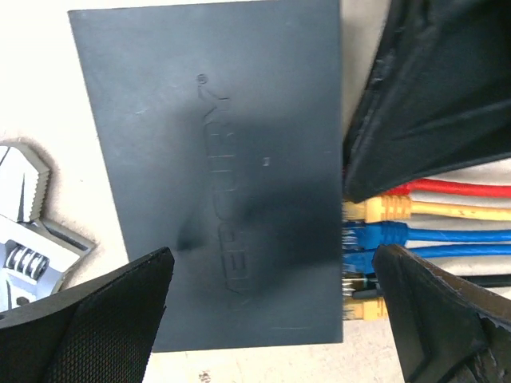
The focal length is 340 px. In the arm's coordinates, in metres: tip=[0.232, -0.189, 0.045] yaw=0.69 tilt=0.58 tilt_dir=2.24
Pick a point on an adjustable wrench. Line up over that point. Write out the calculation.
Adjustable wrench: pixel (11, 224)
Spot straight below the gripper: (281, 243)
Offset right in the image: about -0.128 m
Offset up in the image: about 0.006 m
Image right, in the arm's axes = (cos(yaw), sin(yaw)) = (cos(0.69), sin(0.69)) = (0.771, 0.637)
Image up, in the arm's axes = (-sin(yaw), cos(yaw)) = (-0.637, 0.771)
Move = offset right * image right + offset up * image up = -0.128 * (0.771, 0.637) + 0.006 * (-0.637, 0.771) = (-0.103, -0.077) m
Goal = tip + move = (0.232, -0.189) + (-0.103, -0.077) = (0.129, -0.266) m
Length of the move = sqrt((-0.103)^2 + (-0.077)^2) = 0.129 m
Lined up to begin with (within 0.02 m)? 0.129 >= 0.02, so no
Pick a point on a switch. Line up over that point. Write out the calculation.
Switch: pixel (219, 159)
Spot straight below the gripper: (281, 243)
Offset right in the image: about -0.025 m
Offset up in the image: about 0.039 m
Image right, in the arm's axes = (cos(yaw), sin(yaw)) = (cos(0.69), sin(0.69)) = (0.771, 0.637)
Image up, in the arm's axes = (-sin(yaw), cos(yaw)) = (-0.637, 0.771)
Move = offset right * image right + offset up * image up = -0.025 * (0.771, 0.637) + 0.039 * (-0.637, 0.771) = (-0.044, 0.014) m
Goal = tip + move = (0.232, -0.189) + (-0.044, 0.014) = (0.188, -0.175) m
Length of the move = sqrt((-0.044)^2 + 0.014^2) = 0.046 m
Lined up to begin with (within 0.02 m)? 0.046 >= 0.02, so no
